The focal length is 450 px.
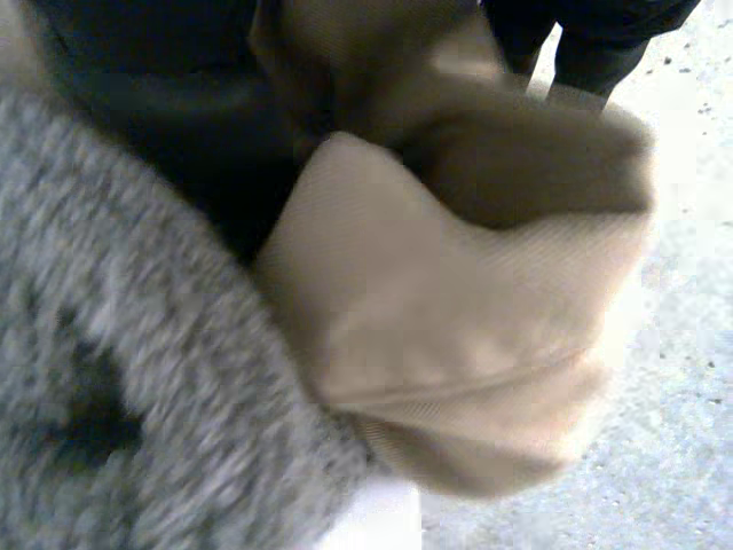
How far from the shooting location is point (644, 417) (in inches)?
18.95

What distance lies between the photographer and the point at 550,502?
498mm

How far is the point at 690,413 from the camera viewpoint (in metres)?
0.476

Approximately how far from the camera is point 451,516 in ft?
1.682

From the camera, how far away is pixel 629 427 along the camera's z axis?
48.3 cm

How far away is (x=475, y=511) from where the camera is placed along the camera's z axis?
0.508m

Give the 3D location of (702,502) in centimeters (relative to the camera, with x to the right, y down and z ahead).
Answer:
(36.5, 24.8, 48.0)

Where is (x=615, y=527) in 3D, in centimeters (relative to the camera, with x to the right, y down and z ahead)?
(27.9, 28.2, 49.2)

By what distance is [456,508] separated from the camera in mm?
512

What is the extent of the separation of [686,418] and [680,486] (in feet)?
0.245

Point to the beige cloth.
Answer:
(481, 309)

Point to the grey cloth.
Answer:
[116, 379]

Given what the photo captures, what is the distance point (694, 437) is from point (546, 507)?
173 millimetres

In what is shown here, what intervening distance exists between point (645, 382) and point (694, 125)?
272 millimetres

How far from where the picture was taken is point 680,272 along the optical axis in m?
0.468

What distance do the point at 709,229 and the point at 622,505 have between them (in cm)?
31.1
